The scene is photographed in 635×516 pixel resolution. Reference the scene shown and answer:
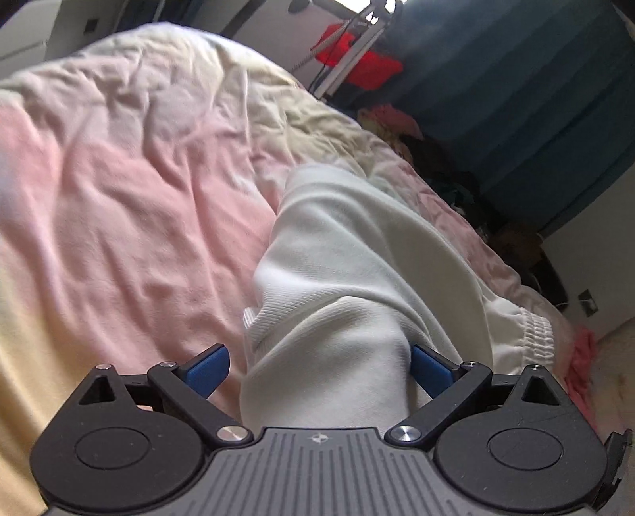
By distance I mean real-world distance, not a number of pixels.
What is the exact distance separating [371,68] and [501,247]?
1.117 m

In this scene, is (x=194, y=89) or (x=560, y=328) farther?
(x=560, y=328)

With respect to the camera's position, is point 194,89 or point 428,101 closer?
point 194,89

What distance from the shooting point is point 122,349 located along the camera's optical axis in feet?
0.440

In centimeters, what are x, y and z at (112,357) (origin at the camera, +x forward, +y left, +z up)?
(12.8, 11.3, -4.4)

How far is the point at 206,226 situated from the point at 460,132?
1667mm

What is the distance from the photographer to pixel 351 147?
0.485m

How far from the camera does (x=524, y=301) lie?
68.6 cm

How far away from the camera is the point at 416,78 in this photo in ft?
4.182

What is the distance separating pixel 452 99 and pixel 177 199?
164.6 centimetres

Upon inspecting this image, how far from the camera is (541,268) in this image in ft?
4.653

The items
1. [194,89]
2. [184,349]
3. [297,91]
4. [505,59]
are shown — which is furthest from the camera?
[505,59]

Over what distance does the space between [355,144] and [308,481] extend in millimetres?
539

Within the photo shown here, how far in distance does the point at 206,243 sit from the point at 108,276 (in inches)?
3.15

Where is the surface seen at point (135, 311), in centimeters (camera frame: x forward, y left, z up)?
(14.9, 10.9, -2.0)

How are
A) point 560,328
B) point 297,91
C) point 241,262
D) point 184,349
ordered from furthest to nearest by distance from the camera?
point 560,328 → point 297,91 → point 241,262 → point 184,349

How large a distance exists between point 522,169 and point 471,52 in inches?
29.97

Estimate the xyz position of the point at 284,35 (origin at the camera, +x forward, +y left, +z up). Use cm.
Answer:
(127.0, 21.1, 139.4)

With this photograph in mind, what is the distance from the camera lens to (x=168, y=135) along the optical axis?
0.769 ft

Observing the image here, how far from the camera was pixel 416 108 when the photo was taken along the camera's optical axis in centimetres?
138.5

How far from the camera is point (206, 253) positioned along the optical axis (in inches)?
7.90

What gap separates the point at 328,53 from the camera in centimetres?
99.2

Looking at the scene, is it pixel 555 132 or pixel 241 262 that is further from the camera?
pixel 555 132
